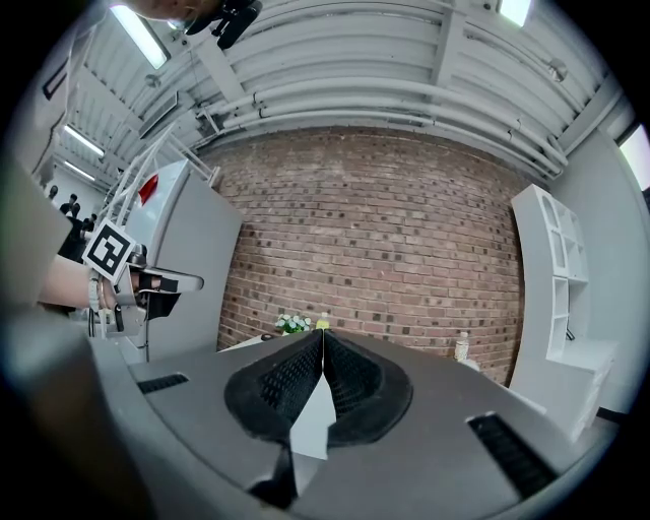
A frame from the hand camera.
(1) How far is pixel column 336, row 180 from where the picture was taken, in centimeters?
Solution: Roughly 103.0 centimeters
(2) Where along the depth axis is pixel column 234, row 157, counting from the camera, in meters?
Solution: Roughly 1.288 meters
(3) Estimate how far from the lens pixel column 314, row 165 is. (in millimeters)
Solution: Roughly 1093 millimeters
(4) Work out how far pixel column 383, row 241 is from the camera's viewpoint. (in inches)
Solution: Roughly 35.0 inches
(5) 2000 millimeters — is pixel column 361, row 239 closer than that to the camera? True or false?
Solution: True
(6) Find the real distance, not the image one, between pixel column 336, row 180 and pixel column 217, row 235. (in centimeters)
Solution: Roughly 85.9 centimeters
